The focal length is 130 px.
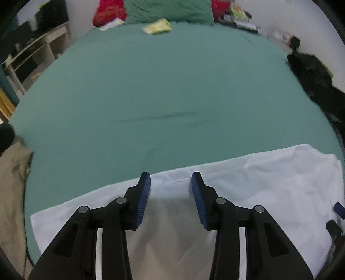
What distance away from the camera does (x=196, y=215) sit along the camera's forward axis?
109 millimetres

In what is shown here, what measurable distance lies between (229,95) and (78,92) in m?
0.304

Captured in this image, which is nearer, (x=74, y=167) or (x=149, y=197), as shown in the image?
(x=149, y=197)

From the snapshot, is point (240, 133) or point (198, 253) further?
point (240, 133)

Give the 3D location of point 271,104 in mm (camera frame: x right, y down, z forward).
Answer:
(203, -74, 205)

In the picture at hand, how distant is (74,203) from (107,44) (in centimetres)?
54.3

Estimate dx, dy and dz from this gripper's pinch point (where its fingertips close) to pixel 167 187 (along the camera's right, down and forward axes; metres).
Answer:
(-0.003, 0.011, -0.008)

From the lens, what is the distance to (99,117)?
0.183 m

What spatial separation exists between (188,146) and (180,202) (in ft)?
0.225

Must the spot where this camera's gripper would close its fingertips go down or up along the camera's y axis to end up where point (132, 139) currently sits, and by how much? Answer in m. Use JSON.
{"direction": "up", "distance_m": 0.036}

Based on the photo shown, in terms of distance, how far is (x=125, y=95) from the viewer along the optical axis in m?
0.207

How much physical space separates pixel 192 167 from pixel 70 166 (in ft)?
0.526

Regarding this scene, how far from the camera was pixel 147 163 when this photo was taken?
14.9cm

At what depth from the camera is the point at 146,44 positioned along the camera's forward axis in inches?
13.22

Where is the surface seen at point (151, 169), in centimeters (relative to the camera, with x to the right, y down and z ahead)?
(-2.1, 3.2, 14.5)

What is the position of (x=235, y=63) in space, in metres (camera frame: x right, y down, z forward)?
(0.170, -0.203, 0.278)

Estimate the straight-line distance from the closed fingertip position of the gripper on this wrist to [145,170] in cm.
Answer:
3.1

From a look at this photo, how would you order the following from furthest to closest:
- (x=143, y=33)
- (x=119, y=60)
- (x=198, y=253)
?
(x=143, y=33)
(x=119, y=60)
(x=198, y=253)

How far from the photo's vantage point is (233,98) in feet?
0.672

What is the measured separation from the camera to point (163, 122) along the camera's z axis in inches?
6.97

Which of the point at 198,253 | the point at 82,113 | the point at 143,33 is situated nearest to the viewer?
the point at 198,253

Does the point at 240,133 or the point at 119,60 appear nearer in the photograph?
the point at 240,133

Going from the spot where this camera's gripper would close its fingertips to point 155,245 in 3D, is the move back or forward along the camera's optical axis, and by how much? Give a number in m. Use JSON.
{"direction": "back", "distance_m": 0.037}

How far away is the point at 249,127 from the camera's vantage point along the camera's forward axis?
174mm

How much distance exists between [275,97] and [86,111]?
15.10 inches

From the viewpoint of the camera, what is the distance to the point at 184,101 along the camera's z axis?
0.197m
